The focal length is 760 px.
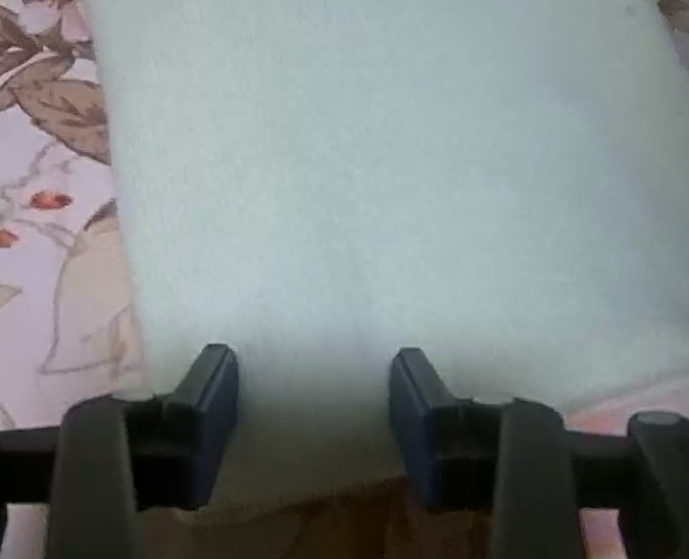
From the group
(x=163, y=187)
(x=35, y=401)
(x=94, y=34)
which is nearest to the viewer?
(x=35, y=401)

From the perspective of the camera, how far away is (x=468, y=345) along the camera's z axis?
177 mm

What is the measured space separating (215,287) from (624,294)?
105mm

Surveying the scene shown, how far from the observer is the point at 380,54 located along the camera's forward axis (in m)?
0.207

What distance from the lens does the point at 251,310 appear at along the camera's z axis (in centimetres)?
17.2

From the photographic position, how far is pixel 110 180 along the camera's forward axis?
19.2 centimetres

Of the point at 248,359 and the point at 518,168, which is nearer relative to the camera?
the point at 248,359

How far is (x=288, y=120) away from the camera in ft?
0.632

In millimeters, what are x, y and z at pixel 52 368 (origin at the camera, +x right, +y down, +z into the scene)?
(-66, 21, 164)

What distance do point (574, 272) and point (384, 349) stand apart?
0.184 ft

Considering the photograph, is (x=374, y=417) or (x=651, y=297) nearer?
(x=374, y=417)

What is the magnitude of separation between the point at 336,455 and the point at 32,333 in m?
0.075

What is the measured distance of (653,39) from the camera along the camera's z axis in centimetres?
23.4

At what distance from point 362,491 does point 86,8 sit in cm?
16.9

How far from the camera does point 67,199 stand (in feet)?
0.622

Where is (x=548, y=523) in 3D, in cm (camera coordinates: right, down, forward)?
(2.1, 2.6, 7.6)

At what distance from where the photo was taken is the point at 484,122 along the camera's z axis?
0.673 feet

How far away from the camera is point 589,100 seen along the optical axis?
21.8cm

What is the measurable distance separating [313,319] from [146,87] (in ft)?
0.261

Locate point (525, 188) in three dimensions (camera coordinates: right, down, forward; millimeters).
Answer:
(48, -24, 199)

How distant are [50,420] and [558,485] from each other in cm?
11.5

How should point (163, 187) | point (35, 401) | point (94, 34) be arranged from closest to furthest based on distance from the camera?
point (35, 401) < point (163, 187) < point (94, 34)

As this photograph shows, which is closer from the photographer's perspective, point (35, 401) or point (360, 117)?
point (35, 401)
